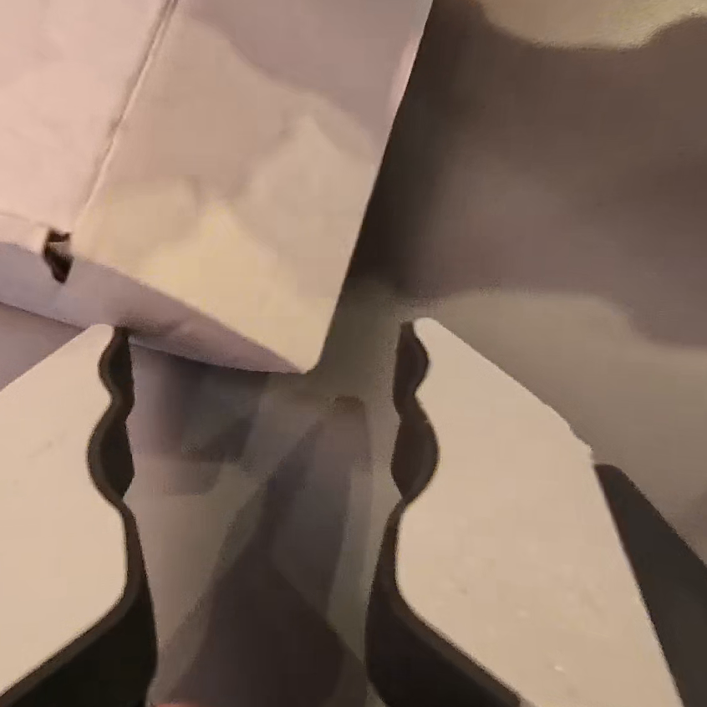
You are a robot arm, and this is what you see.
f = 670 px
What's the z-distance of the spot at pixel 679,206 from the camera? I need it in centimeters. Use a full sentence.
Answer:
From the viewpoint of this photo, the spot at pixel 679,206 is 18.5 cm away.
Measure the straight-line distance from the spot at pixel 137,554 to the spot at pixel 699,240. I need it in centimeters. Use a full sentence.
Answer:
Taking depth into account, the spot at pixel 137,554 and the spot at pixel 699,240 are 16.2 cm apart.
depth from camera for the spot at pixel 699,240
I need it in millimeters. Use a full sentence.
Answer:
The estimated depth of the spot at pixel 699,240 from the camera is 183 mm.
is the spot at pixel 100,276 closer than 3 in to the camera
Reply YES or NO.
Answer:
NO
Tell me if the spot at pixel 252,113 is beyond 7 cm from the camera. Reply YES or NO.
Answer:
YES
